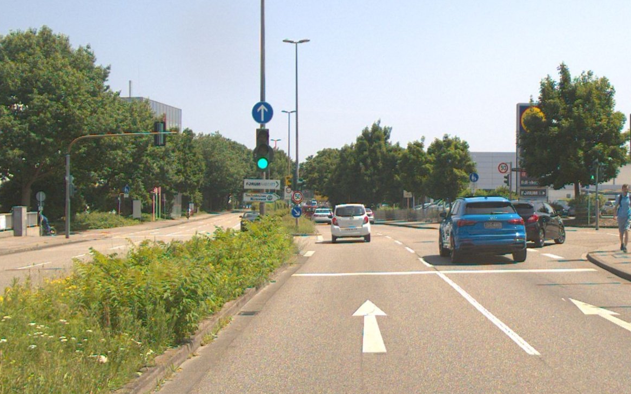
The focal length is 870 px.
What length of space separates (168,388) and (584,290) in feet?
30.6

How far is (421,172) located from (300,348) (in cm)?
7057

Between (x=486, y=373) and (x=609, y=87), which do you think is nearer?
(x=486, y=373)

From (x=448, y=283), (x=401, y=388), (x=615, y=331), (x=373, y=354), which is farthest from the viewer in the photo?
(x=448, y=283)

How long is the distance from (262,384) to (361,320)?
4.03 metres

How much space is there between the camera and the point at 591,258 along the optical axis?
21.2m

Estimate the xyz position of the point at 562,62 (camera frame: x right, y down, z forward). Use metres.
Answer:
(14.03, -7.31, 49.02)

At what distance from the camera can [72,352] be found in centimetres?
764

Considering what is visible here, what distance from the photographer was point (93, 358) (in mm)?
7462

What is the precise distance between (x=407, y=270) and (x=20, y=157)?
54.6 meters

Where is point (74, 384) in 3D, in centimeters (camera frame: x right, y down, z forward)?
(-170, 127, 627)

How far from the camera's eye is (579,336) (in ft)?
32.3

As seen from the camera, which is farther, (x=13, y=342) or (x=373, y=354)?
(x=373, y=354)

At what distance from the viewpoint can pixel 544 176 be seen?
1915 inches

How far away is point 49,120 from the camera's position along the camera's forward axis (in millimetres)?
68017

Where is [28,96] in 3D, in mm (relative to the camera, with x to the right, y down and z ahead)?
(-22135, -7389, 68835)

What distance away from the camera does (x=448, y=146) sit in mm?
67075

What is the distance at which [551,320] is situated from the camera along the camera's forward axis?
11.2 meters

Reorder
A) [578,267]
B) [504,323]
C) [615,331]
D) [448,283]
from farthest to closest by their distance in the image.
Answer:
[578,267] > [448,283] > [504,323] > [615,331]

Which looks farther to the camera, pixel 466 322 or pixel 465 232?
pixel 465 232

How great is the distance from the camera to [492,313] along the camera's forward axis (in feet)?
39.0

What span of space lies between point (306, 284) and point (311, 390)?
9.62 m

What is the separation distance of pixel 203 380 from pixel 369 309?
16.6 ft
